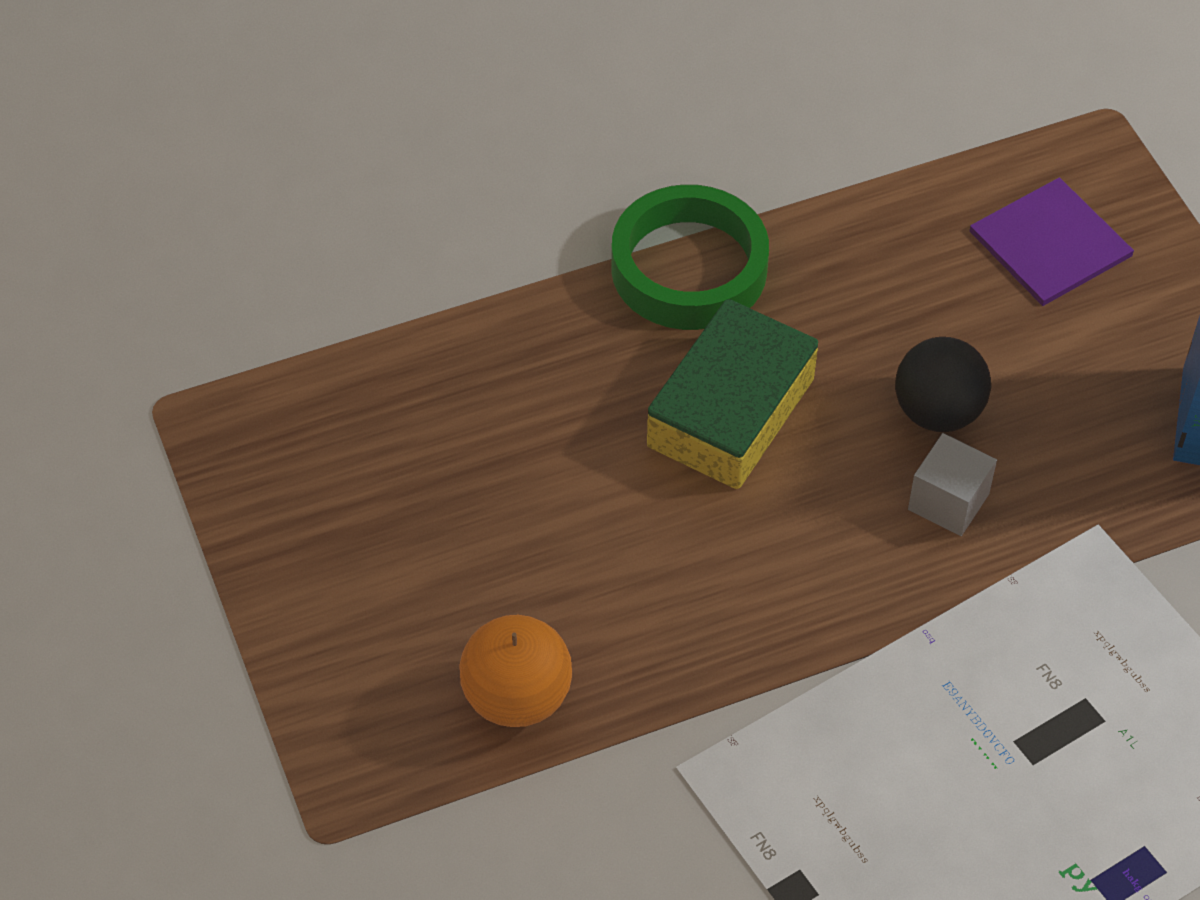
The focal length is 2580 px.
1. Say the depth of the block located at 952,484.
1.49m
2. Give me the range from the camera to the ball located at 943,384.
1.51m
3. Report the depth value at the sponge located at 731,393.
1.52m
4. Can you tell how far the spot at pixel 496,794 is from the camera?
1.41m
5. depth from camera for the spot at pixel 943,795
1.41m
